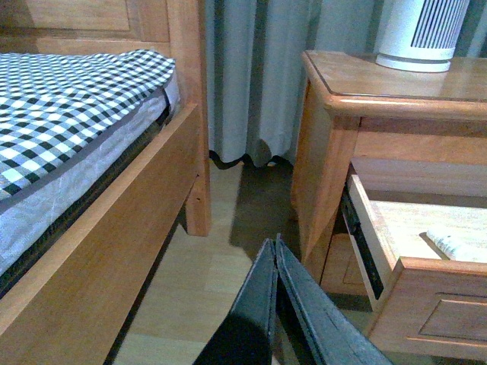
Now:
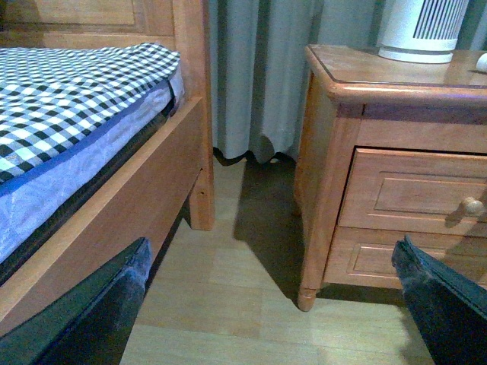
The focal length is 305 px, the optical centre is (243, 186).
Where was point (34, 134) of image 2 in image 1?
[22, 153]
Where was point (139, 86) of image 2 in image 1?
[133, 96]
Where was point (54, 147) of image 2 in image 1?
[43, 167]
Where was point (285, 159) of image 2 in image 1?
[283, 162]
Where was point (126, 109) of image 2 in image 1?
[119, 121]
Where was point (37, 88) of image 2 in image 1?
[28, 101]
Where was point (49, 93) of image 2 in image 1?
[40, 107]
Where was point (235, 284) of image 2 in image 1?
[231, 291]
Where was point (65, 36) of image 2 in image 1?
[58, 42]
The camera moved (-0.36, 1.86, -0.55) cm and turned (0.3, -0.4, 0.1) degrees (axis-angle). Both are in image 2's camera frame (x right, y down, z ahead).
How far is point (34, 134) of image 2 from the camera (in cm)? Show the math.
Same point in image 1: (22, 153)
Lens distortion: small
Without the rotation = (22, 153) rotated by (-0.3, 0.4, -0.1) degrees = (25, 155)
Shift in y = 155 - 134 = 21 px
Pixels from centre = 155 - 186 = -31 px
Depth = (focal length * move down - pixels from centre * move ahead) / shift = (305 * 1.86 - (-31) * (-0.55)) / 21 = (567.3 - 17.05) / 21 = 550.25 / 21 = 26.2 cm
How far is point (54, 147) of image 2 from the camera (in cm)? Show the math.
Same point in image 1: (43, 167)
Lens distortion: small
Without the rotation = (43, 167) rotated by (-0.3, 0.4, -0.1) degrees = (46, 169)
Shift in y = 169 - 147 = 22 px
Pixels from centre = 169 - 186 = -17 px
Depth = (focal length * move down - pixels from centre * move ahead) / shift = (305 * 1.86 - (-17) * (-0.55)) / 22 = (567.3 - 9.35) / 22 = 557.95 / 22 = 25.4 cm
